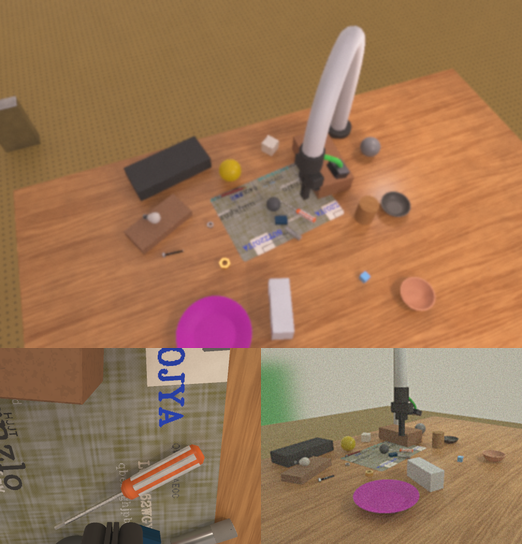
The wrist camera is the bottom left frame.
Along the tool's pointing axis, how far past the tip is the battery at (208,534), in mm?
Estimated 59 mm.
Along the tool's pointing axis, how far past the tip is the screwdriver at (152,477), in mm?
Estimated 56 mm.
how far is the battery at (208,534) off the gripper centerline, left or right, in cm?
6.5 cm to the right to line up with the battery at (208,534).
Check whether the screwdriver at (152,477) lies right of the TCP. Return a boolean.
True
